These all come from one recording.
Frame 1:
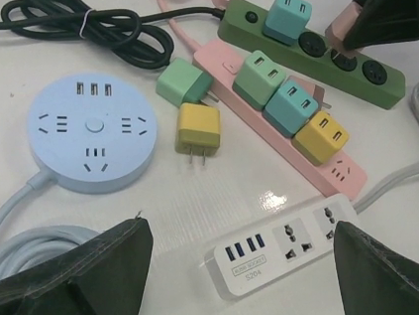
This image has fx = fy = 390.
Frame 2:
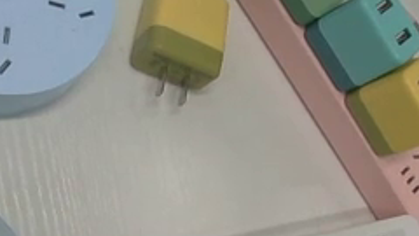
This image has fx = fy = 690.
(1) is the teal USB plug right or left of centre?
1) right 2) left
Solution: 1
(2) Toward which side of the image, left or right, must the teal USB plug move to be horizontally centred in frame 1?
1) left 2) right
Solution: 1
